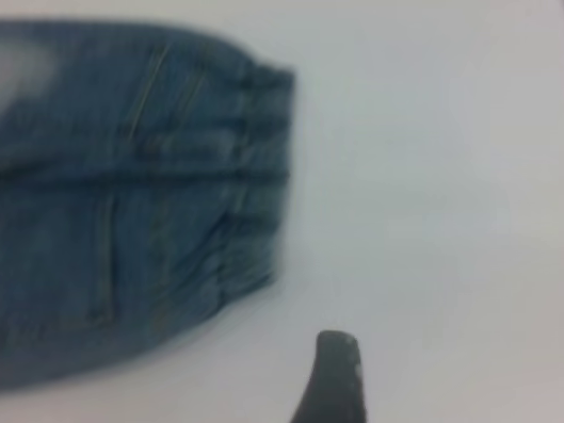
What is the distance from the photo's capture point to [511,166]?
0.495 metres

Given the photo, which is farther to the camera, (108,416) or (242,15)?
(242,15)

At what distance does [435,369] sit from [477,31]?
305 mm

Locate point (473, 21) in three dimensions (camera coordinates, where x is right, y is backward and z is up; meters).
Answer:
(0.169, -0.575, 0.168)

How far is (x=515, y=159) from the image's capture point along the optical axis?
19.59 inches

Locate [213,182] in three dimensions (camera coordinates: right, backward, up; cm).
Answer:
(-5.3, -50.6, 2.3)

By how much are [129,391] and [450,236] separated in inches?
9.89

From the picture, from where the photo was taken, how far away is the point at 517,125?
0.512 m

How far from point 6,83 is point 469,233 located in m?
0.424

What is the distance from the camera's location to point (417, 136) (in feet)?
1.708

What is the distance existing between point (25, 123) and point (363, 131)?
11.46 inches

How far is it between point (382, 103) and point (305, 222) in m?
0.128

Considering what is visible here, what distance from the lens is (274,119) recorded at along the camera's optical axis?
0.534 m

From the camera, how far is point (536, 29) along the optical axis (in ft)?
1.832

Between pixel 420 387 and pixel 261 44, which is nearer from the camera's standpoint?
pixel 420 387

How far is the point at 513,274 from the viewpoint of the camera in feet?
1.482

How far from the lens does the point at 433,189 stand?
494 mm

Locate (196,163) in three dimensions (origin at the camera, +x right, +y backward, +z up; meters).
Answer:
(-0.068, -0.514, 0.038)

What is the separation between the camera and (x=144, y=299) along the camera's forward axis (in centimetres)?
47.2

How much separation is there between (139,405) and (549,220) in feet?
1.034
